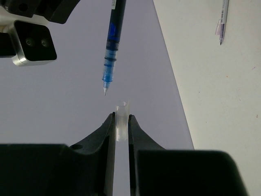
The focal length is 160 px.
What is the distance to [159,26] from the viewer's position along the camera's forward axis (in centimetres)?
72.8

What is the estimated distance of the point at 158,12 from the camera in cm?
70.5

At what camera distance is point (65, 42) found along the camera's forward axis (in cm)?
69.2

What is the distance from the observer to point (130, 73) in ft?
2.23

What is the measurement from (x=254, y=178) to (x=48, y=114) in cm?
67.0

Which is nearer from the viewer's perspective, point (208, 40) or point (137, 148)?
point (137, 148)

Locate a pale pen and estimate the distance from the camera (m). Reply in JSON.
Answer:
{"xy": [221, 22], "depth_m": 0.349}

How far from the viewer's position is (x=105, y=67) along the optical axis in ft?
0.41

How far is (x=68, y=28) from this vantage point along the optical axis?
705 millimetres

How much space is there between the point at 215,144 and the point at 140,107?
295mm

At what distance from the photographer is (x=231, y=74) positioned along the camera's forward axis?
0.36 meters

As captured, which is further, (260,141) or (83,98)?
(83,98)

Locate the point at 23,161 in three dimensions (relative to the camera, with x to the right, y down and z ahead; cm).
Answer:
(-2.2, 1.3, 3.3)

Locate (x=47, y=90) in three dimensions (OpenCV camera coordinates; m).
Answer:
(-0.335, -0.035, 0.645)

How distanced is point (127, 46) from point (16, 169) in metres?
0.71

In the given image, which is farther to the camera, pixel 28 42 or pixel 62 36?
pixel 62 36

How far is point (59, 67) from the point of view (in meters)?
0.67

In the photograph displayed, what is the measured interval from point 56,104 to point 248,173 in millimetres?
648

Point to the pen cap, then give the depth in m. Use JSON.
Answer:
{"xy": [121, 122], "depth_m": 0.142}
